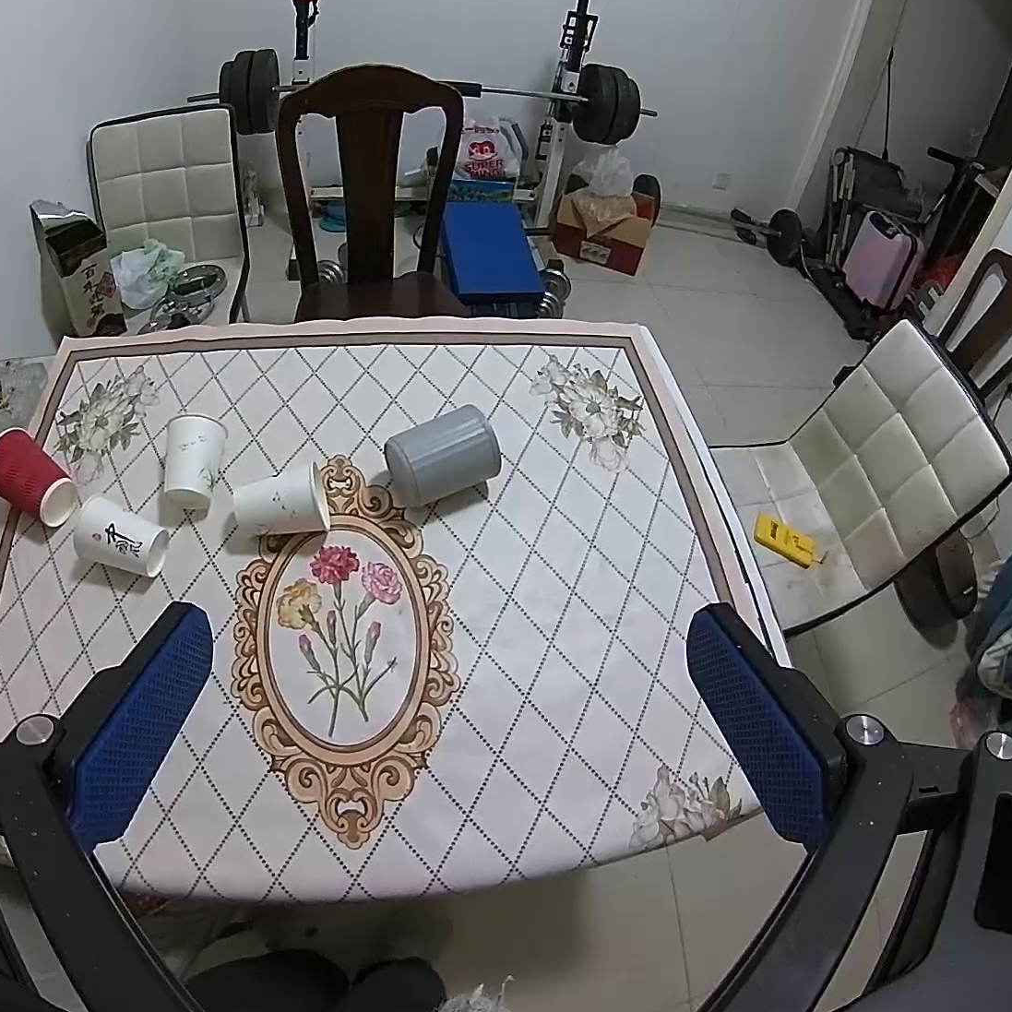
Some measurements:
**Question:** Would rotating the camera to the left push the printed white cup near (287,502) further from the centre of view?
**Answer:** No

**Question:** Which of the printed white cup near (287,502) or the grey cup near (451,452) would a right-to-left scan of the image pass over second?
**Answer:** The printed white cup

